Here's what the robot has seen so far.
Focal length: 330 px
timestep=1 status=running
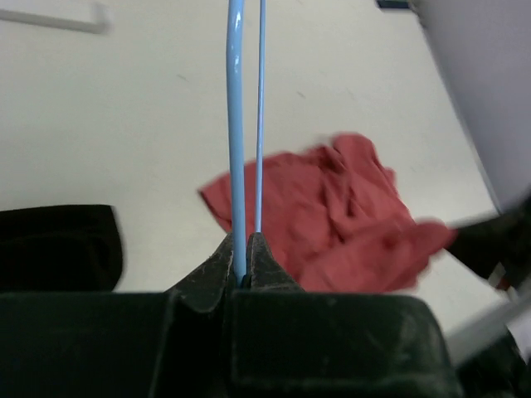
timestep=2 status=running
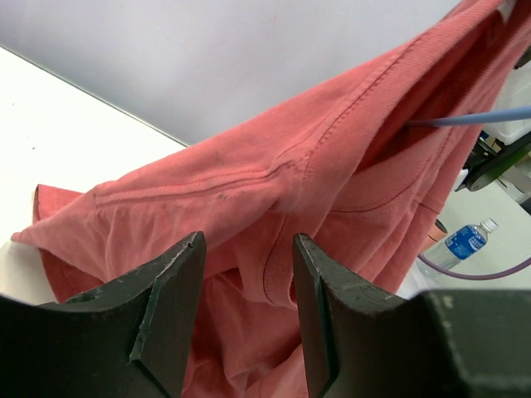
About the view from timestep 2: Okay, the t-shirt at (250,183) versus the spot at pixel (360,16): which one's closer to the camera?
the t-shirt at (250,183)

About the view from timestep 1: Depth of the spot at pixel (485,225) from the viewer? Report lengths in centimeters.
~33.1 cm

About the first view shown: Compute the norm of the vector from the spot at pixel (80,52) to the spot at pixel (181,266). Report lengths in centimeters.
~32.8 cm

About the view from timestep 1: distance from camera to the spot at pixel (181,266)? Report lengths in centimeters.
~43.6 cm

